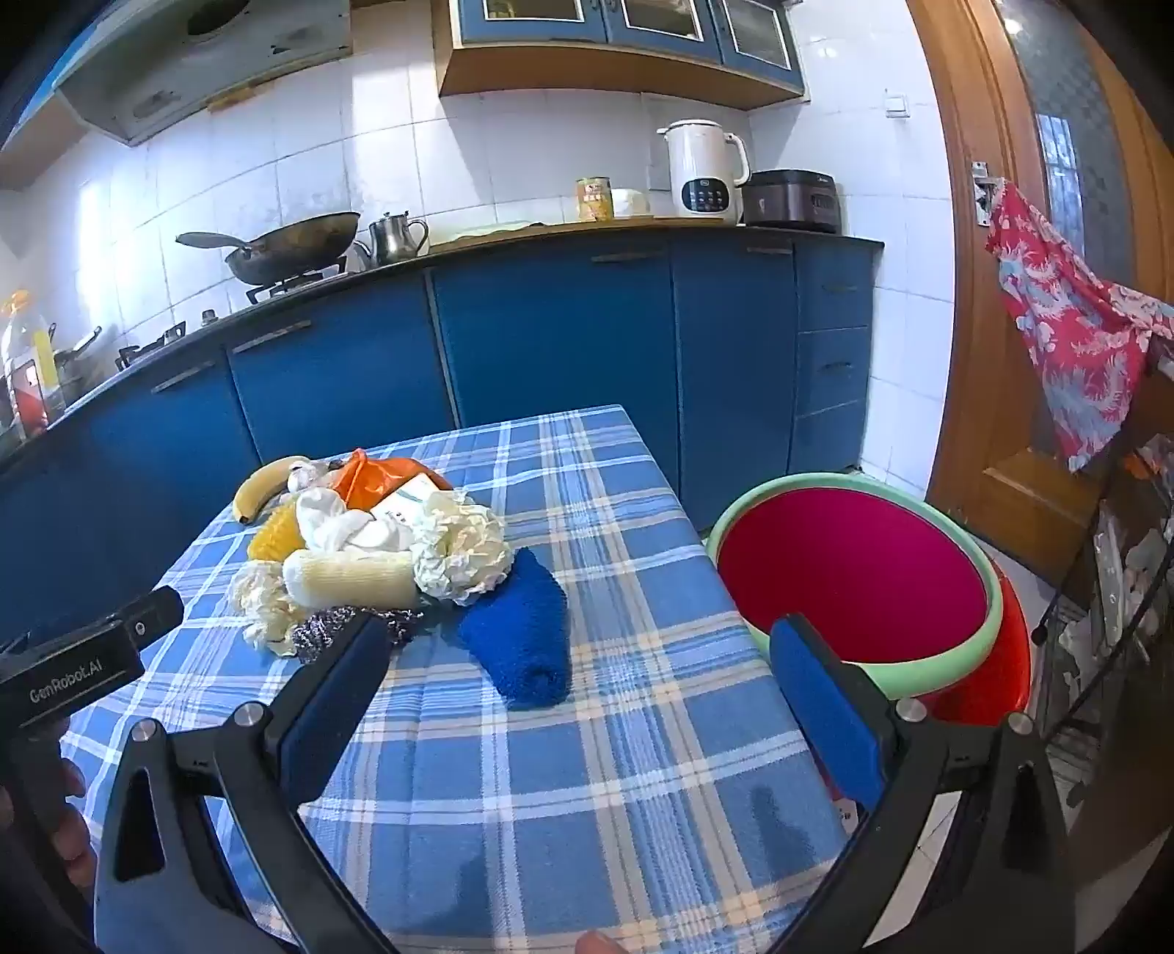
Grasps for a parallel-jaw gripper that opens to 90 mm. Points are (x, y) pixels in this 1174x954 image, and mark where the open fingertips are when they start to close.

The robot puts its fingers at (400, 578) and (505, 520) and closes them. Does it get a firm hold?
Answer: Yes

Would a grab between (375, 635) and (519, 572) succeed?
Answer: No

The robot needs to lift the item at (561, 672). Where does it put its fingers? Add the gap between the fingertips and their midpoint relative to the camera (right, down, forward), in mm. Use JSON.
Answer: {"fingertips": [[433, 611], [507, 511]], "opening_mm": 90, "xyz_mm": [-60, 38, 241]}

